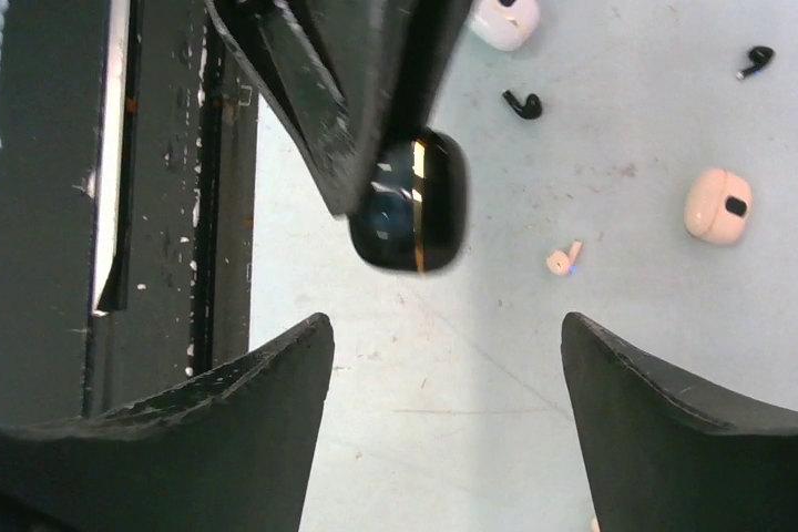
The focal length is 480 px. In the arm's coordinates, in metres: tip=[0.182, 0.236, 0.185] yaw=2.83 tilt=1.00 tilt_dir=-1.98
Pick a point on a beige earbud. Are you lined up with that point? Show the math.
Beige earbud: at (562, 259)
Where the gripper would land if lowered straight down: (408, 321)
Offset right in the image ≈ 0.106 m
Offset up in the image ≈ 0.042 m
Image right, in the arm's axes = (cos(yaw), sin(yaw)) = (cos(2.83), sin(2.83)) = (-0.952, 0.307)
Image up, in the arm's axes = (-sin(yaw), cos(yaw)) = (-0.307, -0.952)
Move = offset right * image right + offset up * image up = 0.106 * (-0.952, 0.307) + 0.042 * (-0.307, -0.952) = (-0.114, -0.007) m
New position = tip + move = (0.182, 0.236) + (-0.114, -0.007) = (0.068, 0.229) m
Length of the move = sqrt((-0.114)^2 + (-0.007)^2) = 0.114 m
Lined up (within 0.02 m)? 0.114 >= 0.02, so no
